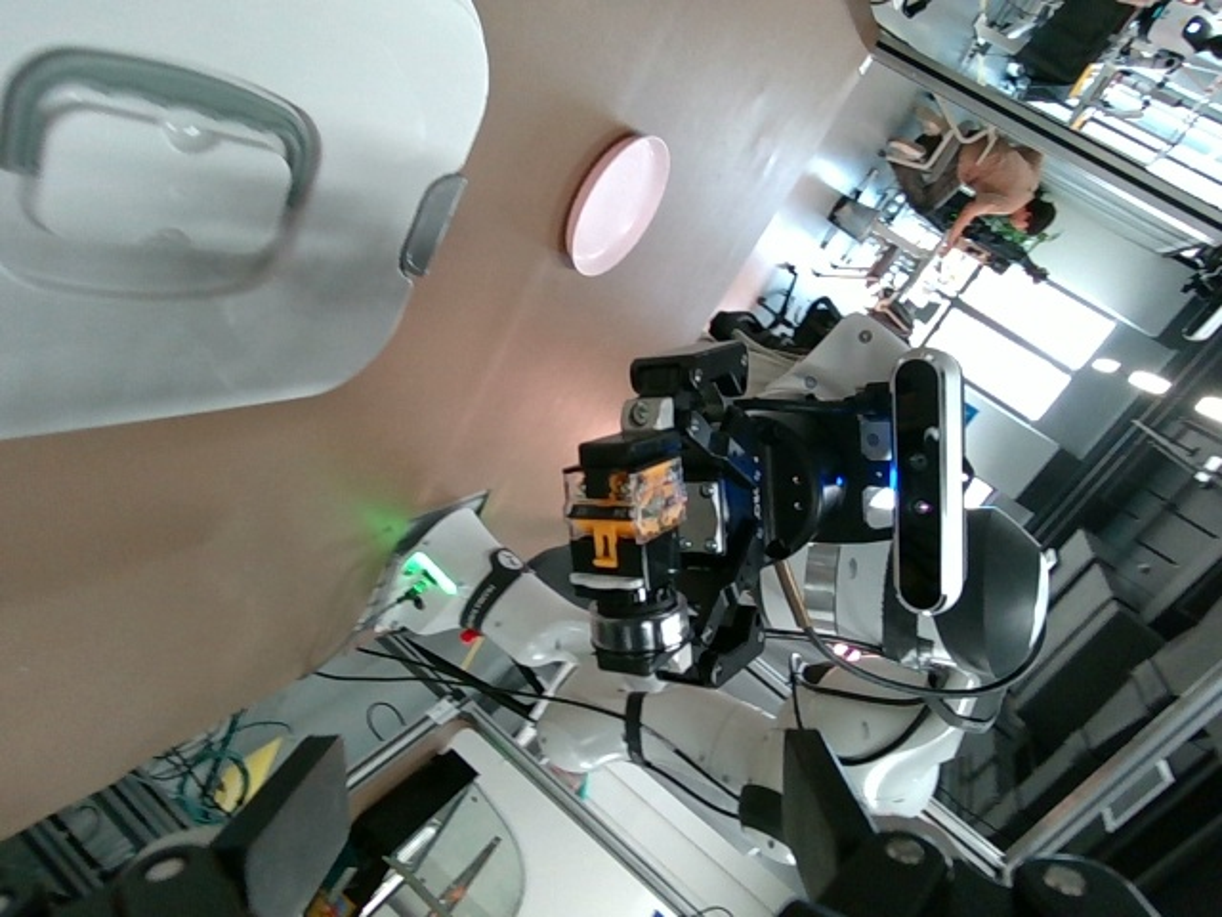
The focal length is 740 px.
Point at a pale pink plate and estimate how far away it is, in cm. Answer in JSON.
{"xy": [617, 199], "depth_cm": 90.5}
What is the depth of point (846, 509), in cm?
35.4
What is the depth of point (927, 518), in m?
0.33
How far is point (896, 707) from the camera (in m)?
0.63
